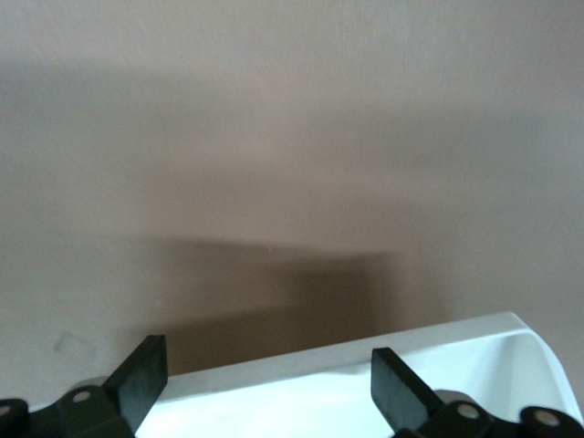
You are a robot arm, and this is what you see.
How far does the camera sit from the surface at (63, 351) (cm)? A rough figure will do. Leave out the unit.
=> 24
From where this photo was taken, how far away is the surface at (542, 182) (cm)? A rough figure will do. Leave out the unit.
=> 20
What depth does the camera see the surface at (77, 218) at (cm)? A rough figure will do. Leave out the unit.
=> 20
